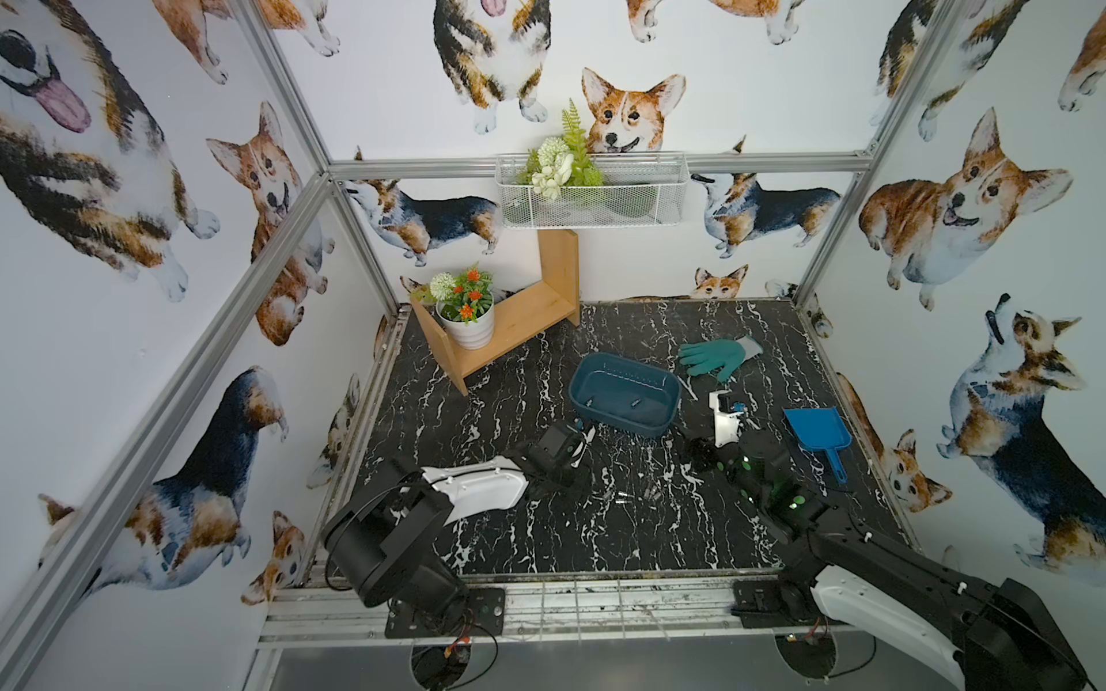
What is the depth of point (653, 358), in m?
1.119
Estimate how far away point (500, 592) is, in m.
0.774
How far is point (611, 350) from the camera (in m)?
1.138
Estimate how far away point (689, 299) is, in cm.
128.1
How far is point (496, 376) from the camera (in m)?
1.085
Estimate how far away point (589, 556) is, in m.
0.814
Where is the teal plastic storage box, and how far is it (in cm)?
(627, 395), 105.3 cm
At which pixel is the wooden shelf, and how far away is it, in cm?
(522, 316), 113.8 cm
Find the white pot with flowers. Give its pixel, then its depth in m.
(465, 304), 0.941 m
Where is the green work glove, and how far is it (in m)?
(701, 358), 1.098 m
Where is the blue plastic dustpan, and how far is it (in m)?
(817, 429), 0.978 m
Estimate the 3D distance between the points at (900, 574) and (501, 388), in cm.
81.2
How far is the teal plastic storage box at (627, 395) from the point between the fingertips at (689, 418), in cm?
24.0
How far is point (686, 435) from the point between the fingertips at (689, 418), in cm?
9.9
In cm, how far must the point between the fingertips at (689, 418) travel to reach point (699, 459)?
10.8
